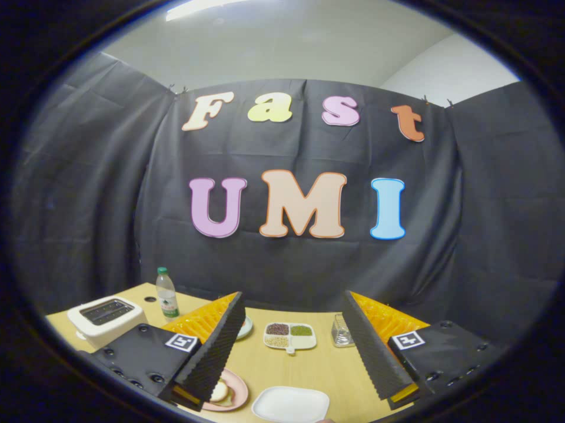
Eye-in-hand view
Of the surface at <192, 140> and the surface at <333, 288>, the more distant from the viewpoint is the surface at <192, 140>.
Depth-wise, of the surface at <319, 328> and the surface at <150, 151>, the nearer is the surface at <319, 328>.
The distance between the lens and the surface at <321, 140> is 75.9 centimeters.
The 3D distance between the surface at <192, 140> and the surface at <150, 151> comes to 30.0 centimeters.
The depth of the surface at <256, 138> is 80.3 centimeters.
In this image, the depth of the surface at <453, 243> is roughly 61.4 centimeters.
